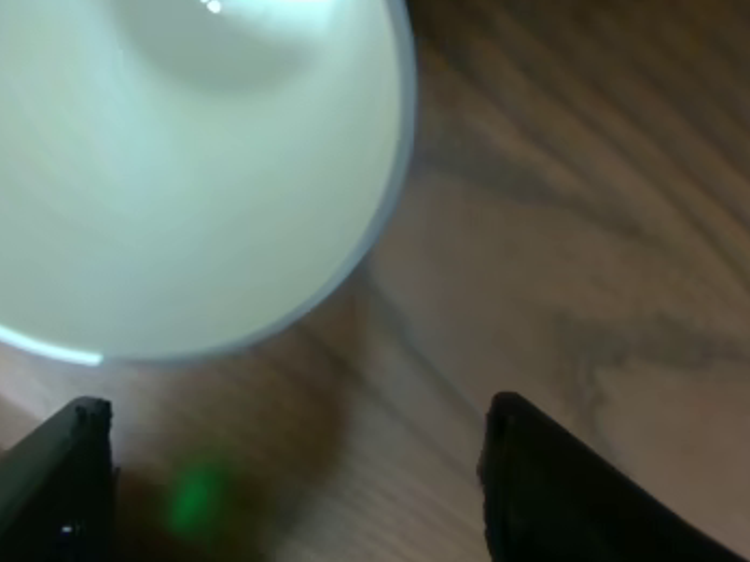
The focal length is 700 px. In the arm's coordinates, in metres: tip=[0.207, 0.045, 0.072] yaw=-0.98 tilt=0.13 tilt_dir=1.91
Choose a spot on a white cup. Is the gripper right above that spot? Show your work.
White cup: at (162, 93)
Where the gripper would land: (320, 177)
Offset right in the image ≈ -0.034 m
Offset up in the image ≈ 0.025 m
Image right, in the arm's axes = (cos(yaw), sin(yaw)) = (cos(-0.98), sin(-0.98)) = (0.557, -0.830)
Image up, in the arm's axes = (-sin(yaw), cos(yaw)) = (0.830, 0.557)
Move = offset right × image right + offset up × image up = -0.034 × (0.557, -0.830) + 0.025 × (0.830, 0.557) = (0.002, 0.042) m
Target = tip + move = (0.207, 0.045) + (0.002, 0.042) = (0.209, 0.087) m
Length of the move = √(0.002² + 0.042²) = 0.042 m
Lined up (within 0.02 m)? 0.042 ≥ 0.02, so no
